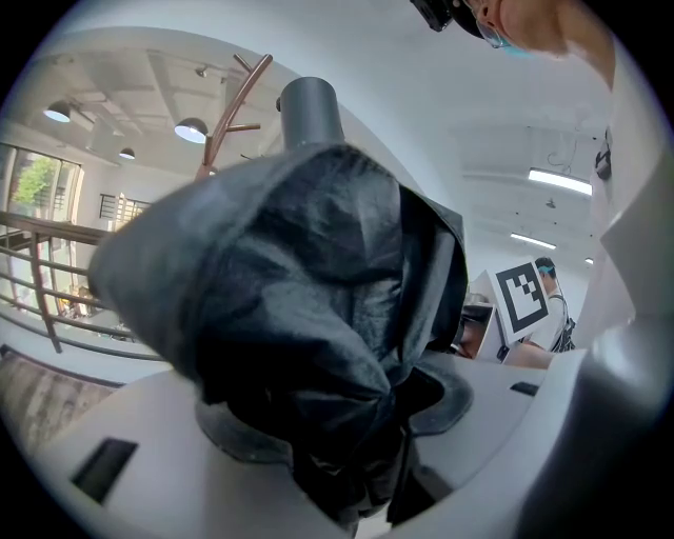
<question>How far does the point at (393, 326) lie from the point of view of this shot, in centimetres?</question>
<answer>9.1 cm.</answer>
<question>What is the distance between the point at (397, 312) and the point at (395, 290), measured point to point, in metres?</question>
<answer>0.014 m.</answer>
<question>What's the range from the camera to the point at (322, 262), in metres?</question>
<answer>0.081 m.</answer>
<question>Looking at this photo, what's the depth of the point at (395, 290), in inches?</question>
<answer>3.7 in.</answer>
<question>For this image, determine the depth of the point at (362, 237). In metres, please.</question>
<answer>0.084 m.</answer>
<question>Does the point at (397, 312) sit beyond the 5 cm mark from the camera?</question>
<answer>Yes.</answer>
